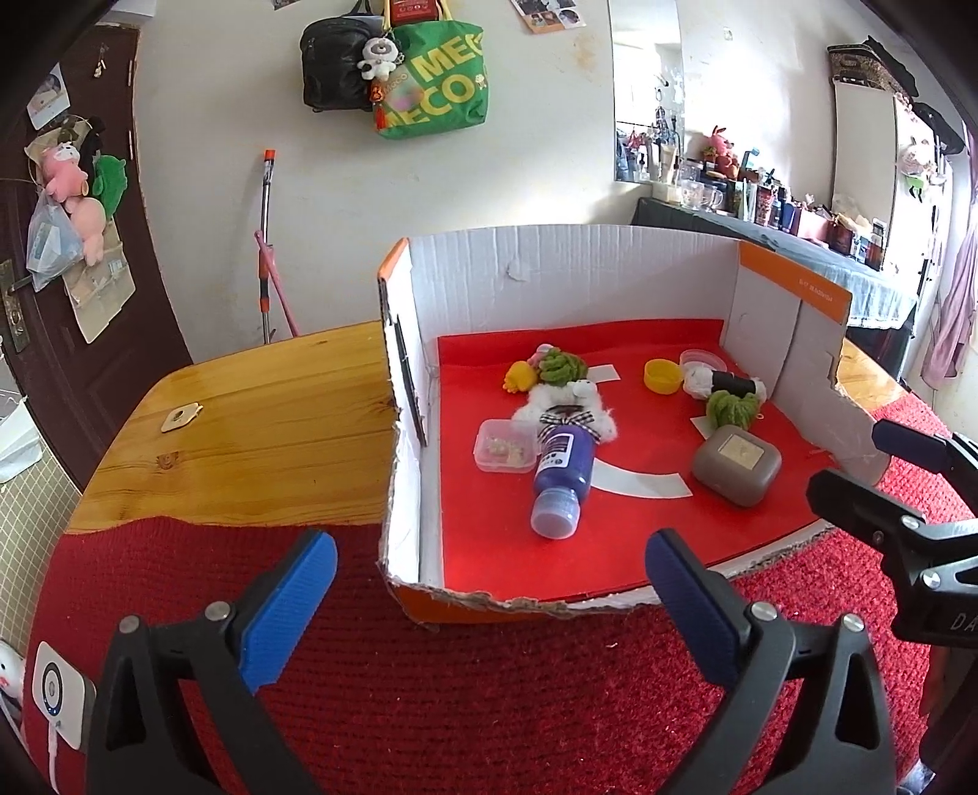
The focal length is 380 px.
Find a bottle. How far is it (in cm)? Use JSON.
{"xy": [562, 484], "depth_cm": 16.6}
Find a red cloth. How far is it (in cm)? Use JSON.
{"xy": [596, 705], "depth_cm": 11.0}
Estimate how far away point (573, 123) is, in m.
0.923
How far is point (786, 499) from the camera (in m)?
0.162
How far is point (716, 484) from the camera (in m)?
0.174
